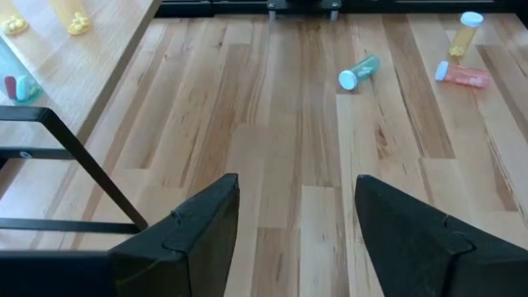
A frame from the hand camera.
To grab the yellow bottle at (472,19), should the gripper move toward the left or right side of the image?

right

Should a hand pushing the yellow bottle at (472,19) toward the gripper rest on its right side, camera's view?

yes

